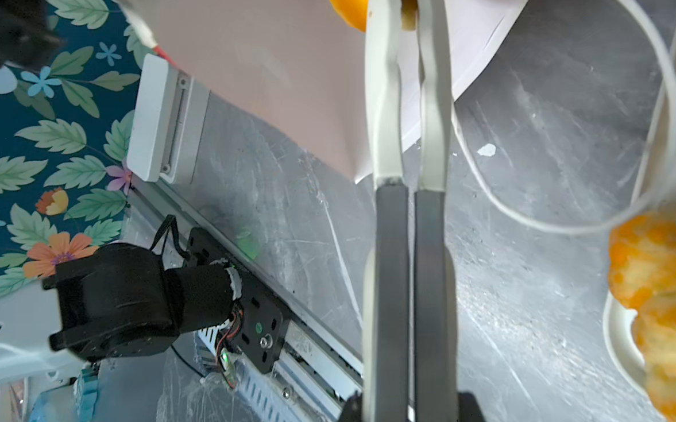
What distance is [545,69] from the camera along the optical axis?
0.750ft

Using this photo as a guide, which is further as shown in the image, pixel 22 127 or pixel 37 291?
pixel 22 127

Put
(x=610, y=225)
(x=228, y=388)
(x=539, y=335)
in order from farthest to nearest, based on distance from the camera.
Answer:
(x=228, y=388) > (x=539, y=335) > (x=610, y=225)

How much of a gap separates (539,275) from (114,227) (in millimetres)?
681

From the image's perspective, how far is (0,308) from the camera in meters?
0.344

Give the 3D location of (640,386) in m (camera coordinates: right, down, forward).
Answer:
(0.159, 0.087, 0.183)

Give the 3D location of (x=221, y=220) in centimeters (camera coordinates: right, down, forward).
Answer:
(-13.4, 0.9, 50.0)

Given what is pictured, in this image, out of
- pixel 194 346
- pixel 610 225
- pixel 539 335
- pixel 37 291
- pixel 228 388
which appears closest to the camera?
pixel 610 225

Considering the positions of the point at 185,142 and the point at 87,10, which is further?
the point at 87,10

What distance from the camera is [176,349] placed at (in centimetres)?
53.8

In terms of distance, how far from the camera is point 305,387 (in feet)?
1.259

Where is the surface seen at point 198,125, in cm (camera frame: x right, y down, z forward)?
(-17.3, -10.4, 53.2)

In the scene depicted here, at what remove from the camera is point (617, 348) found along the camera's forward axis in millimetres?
192

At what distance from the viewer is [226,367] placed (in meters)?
0.461

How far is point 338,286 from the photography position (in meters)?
0.359

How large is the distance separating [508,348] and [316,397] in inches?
7.77

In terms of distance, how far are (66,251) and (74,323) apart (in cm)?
39.3

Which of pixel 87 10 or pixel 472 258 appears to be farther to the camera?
pixel 87 10

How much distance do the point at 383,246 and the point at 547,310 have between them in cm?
19.5

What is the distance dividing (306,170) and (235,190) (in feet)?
0.409

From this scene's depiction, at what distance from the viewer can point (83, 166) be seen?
64.9 cm

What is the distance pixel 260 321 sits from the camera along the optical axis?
0.421 metres

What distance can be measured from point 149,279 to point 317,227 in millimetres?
150
